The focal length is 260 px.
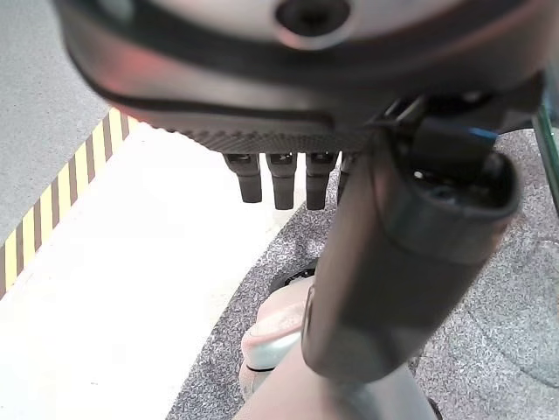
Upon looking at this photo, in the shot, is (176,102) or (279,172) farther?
(279,172)

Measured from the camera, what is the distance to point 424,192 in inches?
2.55

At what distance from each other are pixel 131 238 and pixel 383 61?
24.21 inches

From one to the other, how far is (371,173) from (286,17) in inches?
1.62

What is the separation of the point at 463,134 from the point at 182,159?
59.2cm

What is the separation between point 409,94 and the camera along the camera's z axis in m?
0.061

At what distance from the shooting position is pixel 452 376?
48.6cm

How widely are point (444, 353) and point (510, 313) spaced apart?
0.150 m

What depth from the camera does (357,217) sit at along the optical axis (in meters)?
0.078

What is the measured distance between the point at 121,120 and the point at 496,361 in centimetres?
90.9

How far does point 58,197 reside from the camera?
0.573m

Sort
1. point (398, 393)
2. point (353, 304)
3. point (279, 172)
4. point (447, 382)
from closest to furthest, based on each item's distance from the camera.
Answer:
point (353, 304)
point (398, 393)
point (279, 172)
point (447, 382)

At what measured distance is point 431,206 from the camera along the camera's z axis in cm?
6.4

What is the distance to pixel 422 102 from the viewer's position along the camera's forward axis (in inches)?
2.47

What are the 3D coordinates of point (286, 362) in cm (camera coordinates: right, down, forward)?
(-0.2, 7.6, 14.3)

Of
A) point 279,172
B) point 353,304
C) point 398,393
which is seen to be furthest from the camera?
point 279,172

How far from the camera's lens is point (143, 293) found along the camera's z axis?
0.531 meters

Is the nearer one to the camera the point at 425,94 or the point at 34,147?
the point at 425,94

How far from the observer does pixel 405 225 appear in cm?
6.8

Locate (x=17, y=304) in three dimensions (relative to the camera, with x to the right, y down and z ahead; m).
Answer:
(-0.569, 0.174, 0.541)

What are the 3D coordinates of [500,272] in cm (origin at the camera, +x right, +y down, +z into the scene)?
(40.6, 10.1, 51.4)

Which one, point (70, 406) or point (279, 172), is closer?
point (279, 172)

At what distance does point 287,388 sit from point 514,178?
11.7 centimetres
